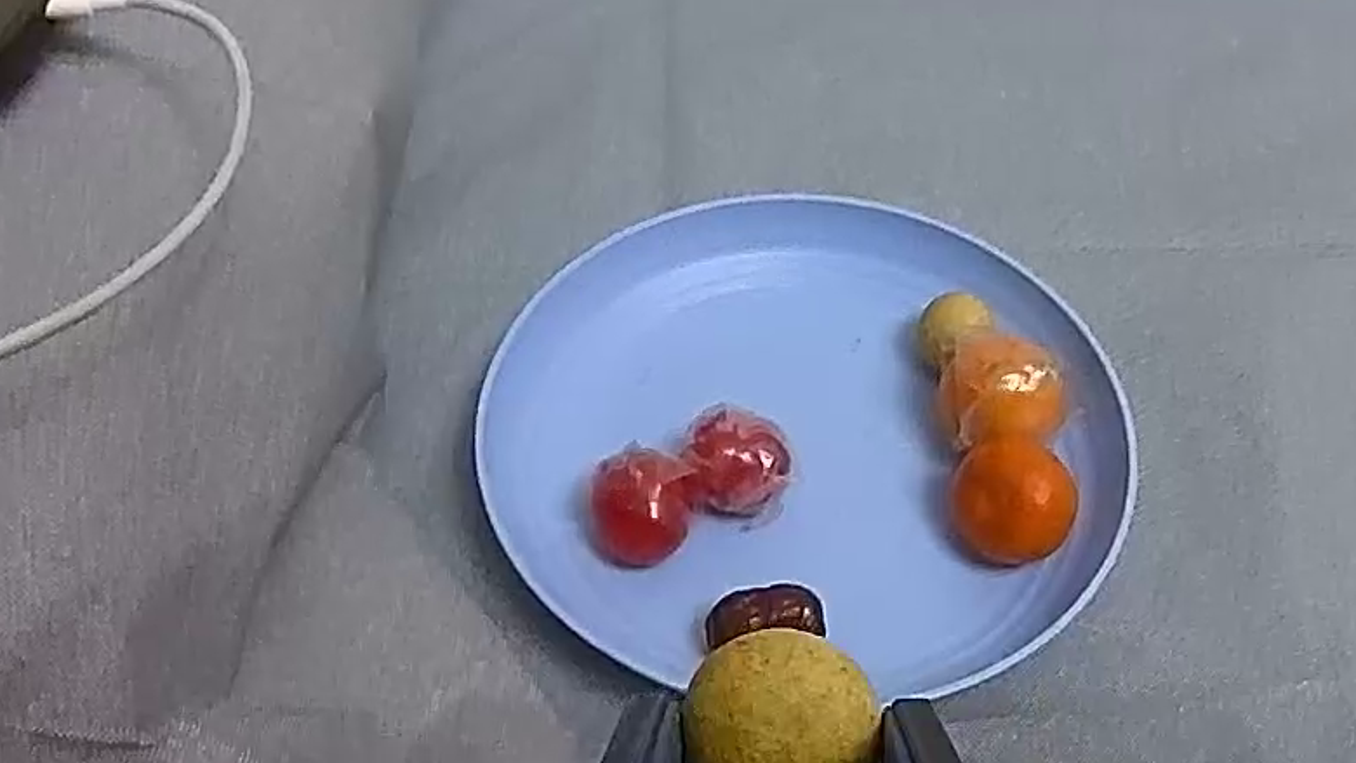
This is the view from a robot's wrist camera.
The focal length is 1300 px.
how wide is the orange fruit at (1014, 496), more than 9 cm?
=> Nope
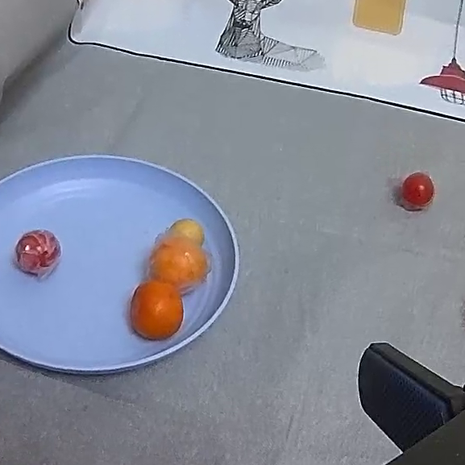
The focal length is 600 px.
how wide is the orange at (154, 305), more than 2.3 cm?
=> Yep
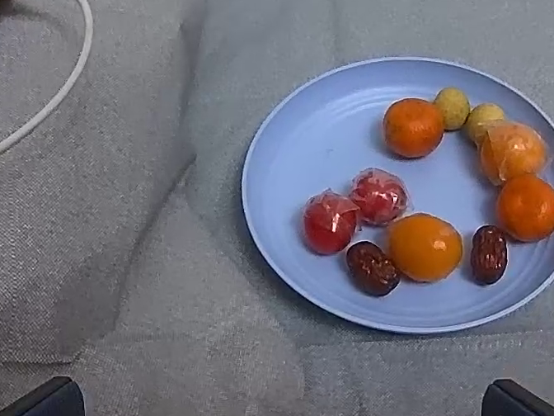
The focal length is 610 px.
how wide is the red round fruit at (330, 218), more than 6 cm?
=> Nope
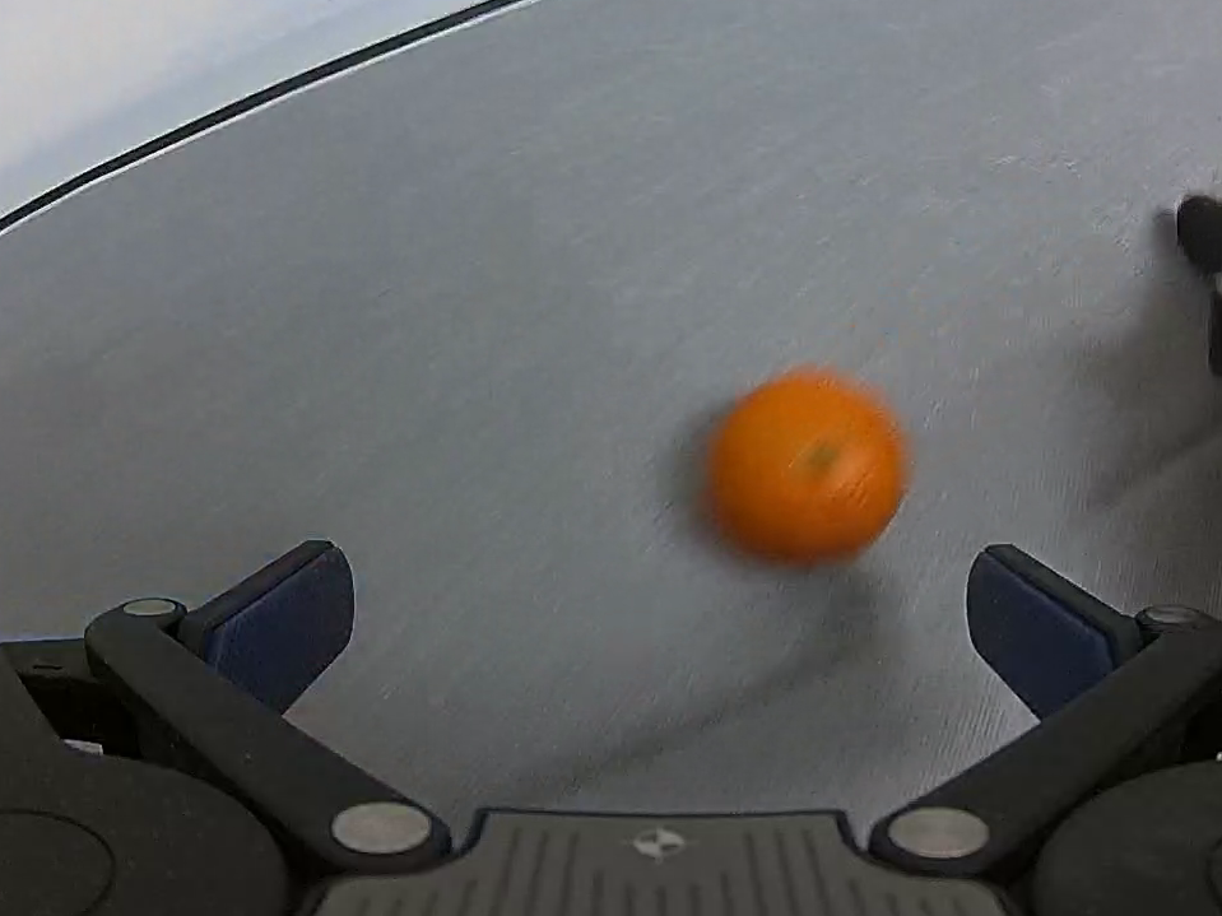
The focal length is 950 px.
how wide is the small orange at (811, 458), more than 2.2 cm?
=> Yep
